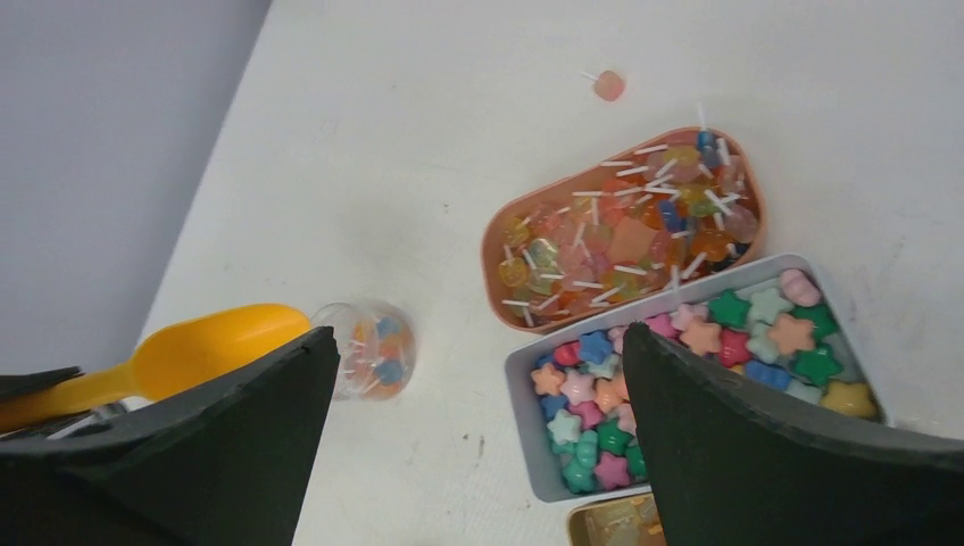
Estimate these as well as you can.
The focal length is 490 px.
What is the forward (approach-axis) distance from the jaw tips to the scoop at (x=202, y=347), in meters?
0.100 meters.
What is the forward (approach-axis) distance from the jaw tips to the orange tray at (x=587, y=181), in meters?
0.192 meters.
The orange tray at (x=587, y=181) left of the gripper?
No.
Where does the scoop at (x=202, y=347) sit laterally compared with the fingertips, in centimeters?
Left by 19.6 centimeters.
